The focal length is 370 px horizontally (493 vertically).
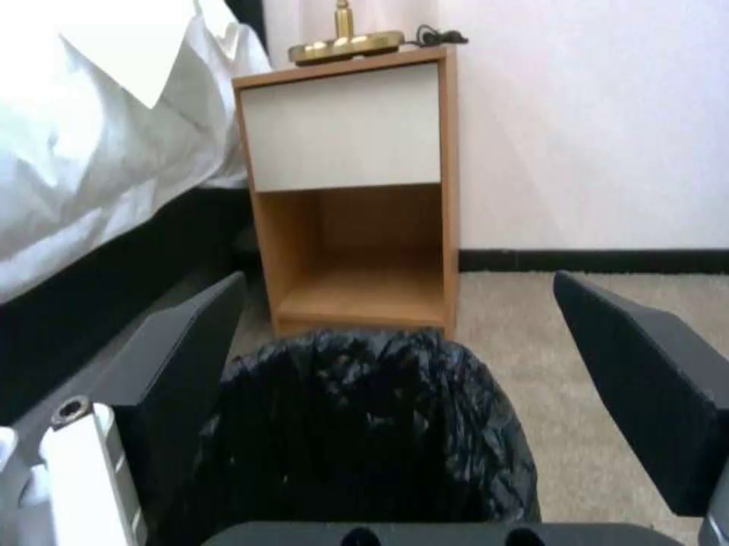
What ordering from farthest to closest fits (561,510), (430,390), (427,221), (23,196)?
(427,221), (561,510), (23,196), (430,390)

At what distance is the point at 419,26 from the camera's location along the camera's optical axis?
86.3cm

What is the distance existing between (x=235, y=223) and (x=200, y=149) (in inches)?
9.98

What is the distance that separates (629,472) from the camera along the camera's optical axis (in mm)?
513

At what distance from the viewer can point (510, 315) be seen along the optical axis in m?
0.83

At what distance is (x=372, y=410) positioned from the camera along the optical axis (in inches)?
12.76

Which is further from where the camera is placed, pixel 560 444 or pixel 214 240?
pixel 214 240

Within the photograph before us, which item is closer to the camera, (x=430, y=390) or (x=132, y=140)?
(x=430, y=390)

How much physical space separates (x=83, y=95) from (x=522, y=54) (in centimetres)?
81.3

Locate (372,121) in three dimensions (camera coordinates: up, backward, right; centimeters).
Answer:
(19.9, -63.3, 1.0)

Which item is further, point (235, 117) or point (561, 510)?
point (235, 117)

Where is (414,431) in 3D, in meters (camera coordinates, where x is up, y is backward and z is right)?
(-0.096, -0.311, 0.040)

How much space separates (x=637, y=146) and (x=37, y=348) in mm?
1108

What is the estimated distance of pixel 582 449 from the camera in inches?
21.60

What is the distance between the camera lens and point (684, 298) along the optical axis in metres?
0.80

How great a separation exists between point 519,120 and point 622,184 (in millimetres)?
261

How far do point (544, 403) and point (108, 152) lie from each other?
2.298 feet

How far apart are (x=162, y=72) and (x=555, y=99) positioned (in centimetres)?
78.8

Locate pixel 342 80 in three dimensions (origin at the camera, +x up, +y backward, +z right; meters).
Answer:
(0.248, -0.623, -0.041)

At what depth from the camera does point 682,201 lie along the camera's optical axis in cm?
83.3

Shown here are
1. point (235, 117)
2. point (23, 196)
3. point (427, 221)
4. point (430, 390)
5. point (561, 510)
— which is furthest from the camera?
point (427, 221)

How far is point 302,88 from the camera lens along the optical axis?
64.5 centimetres

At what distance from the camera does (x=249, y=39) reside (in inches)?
34.83
